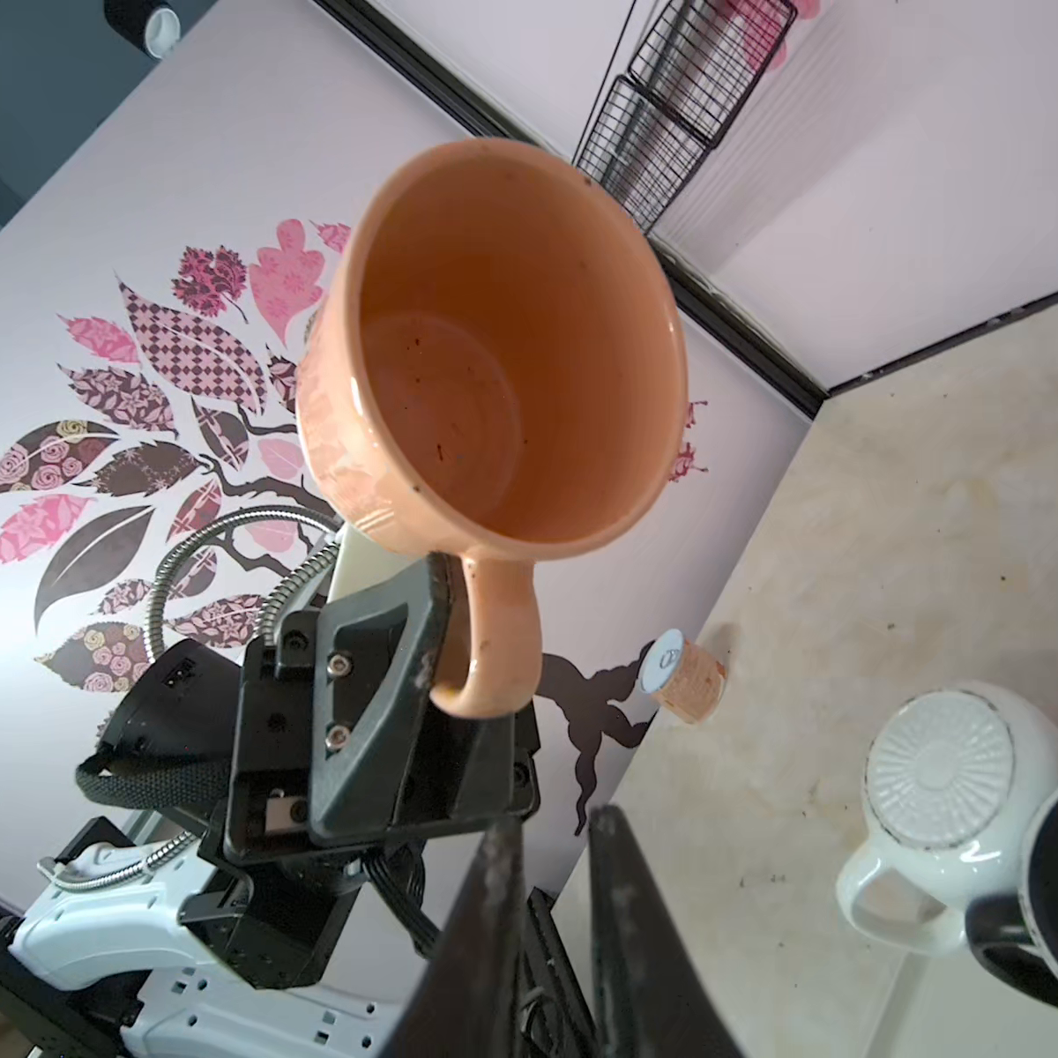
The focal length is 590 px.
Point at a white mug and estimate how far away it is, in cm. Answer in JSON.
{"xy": [967, 758], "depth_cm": 26.4}
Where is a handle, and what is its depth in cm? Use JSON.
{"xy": [491, 655], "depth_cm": 12.9}
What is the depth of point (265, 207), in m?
0.750
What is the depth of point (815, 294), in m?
0.746
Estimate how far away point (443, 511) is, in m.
0.119
